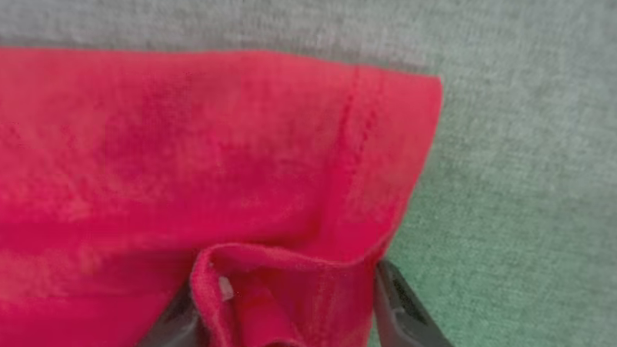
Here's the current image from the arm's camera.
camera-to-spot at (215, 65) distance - 0.078 m
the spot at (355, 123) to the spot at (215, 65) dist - 0.031 m
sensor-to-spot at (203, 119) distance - 0.081 m
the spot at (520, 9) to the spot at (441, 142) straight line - 0.031 m
